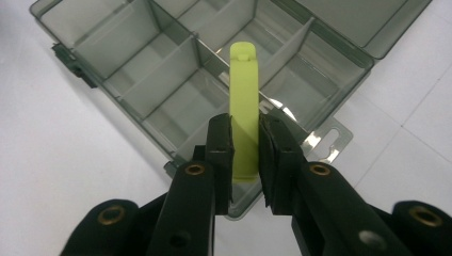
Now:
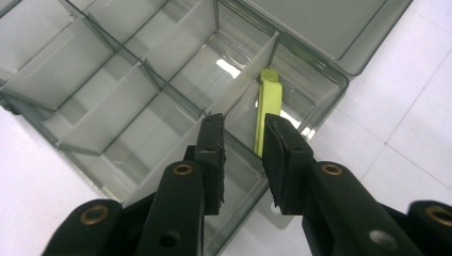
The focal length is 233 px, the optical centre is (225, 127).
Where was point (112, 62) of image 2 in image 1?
[158, 40]
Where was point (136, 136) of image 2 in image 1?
[177, 105]
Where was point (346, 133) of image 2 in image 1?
[366, 115]
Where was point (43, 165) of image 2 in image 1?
[92, 127]
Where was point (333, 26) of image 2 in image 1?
[357, 20]
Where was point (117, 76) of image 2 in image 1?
[162, 53]
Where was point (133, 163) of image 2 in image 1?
[173, 129]
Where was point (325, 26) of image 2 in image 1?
[350, 20]
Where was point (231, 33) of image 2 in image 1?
[265, 22]
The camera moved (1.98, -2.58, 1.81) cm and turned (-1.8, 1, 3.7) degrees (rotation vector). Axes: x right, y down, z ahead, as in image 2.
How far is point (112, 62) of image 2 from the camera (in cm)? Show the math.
Match in image 1: (158, 40)
Lens distortion: small
Corrected for the turn = (158, 40) rotated by (1.8, -1, -3.7) degrees = (147, 36)
Disparity in x = 147 - 112 = 35 px
Pixels from centre = 147 - 225 = -78 px
Depth = (focal length · move right - pixels from centre · move ahead) / disparity = (233 · 1.98 - (-78) · 1.81) / 35 = (461.34 - (-141.18)) / 35 = 602.52 / 35 = 17.2 cm
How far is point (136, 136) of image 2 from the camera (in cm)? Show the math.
Match in image 1: (177, 105)
Lens distortion: small
Corrected for the turn = (177, 105) rotated by (1.8, -1, -3.7) degrees = (171, 101)
Disparity in x = 171 - 136 = 35 px
Pixels from centre = 171 - 225 = -54 px
Depth = (focal length · move right - pixels from centre · move ahead) / disparity = (233 · 1.98 - (-54) · 1.81) / 35 = (461.34 - (-97.74)) / 35 = 559.08 / 35 = 16.0 cm
